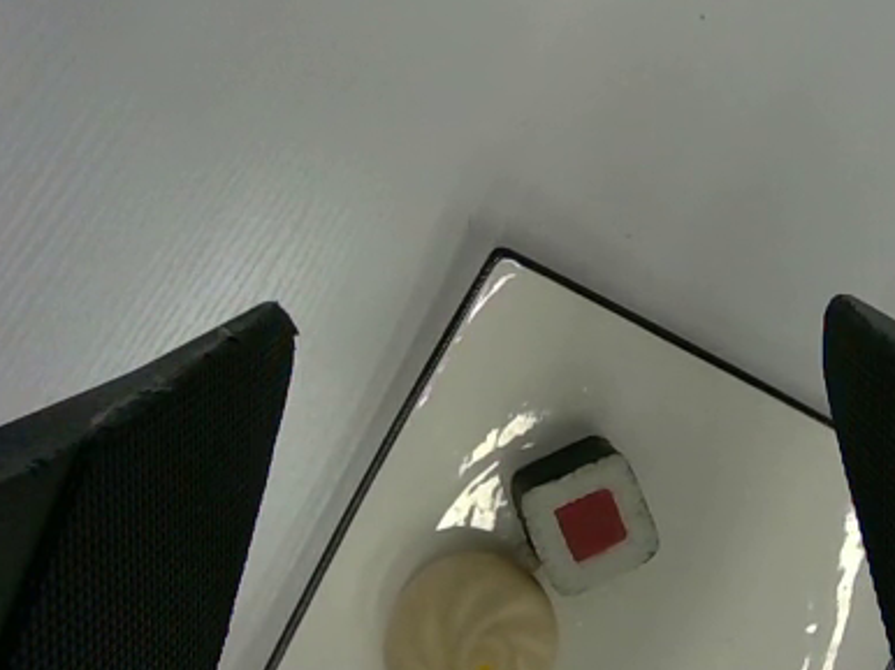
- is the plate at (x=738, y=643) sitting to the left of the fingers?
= No
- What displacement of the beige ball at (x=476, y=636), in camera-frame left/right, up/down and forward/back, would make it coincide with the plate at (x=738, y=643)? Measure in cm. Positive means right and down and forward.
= 9.5, 2.7, 5.1
